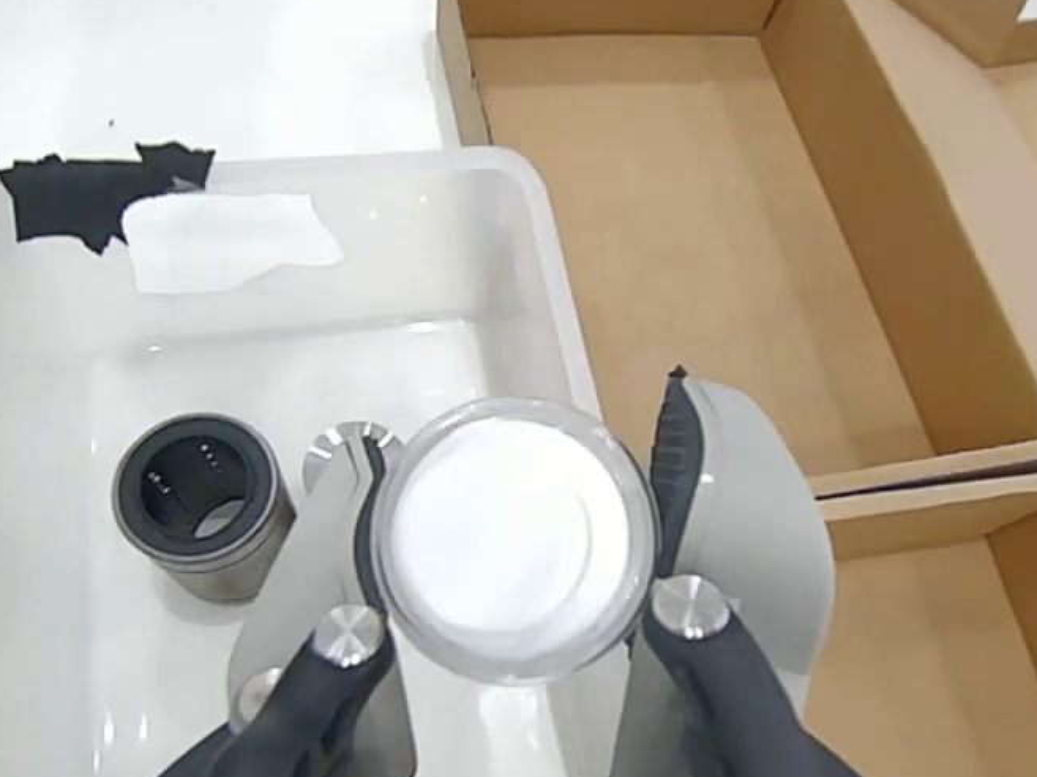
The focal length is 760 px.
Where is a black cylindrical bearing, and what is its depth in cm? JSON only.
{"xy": [201, 509], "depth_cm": 28.8}
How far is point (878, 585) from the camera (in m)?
0.339
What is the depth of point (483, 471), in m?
0.107
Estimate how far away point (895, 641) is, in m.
0.330
